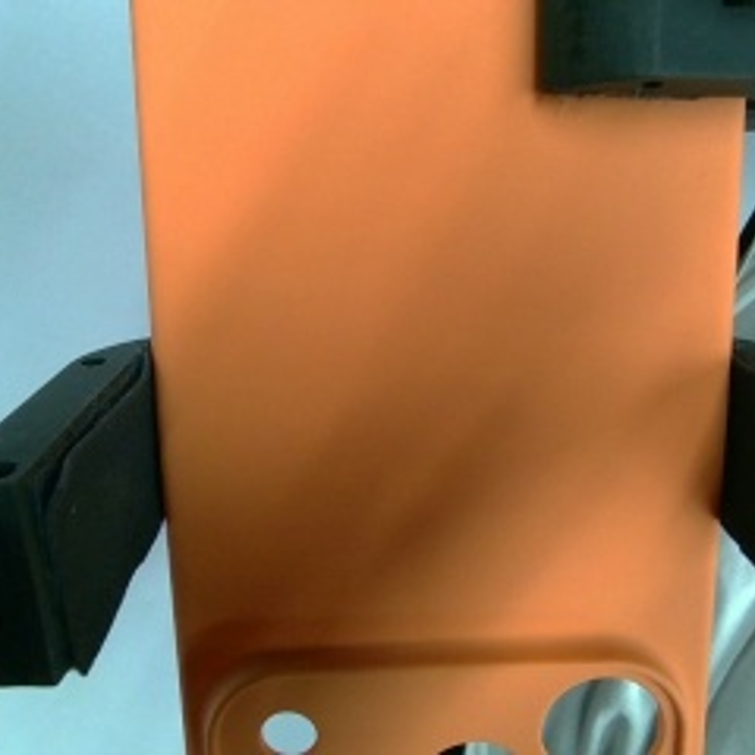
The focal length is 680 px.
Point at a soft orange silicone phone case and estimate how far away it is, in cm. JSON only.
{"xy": [441, 240], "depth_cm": 7.7}
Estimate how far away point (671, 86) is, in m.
0.076
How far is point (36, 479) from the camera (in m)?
0.062
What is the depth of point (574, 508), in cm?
8.4
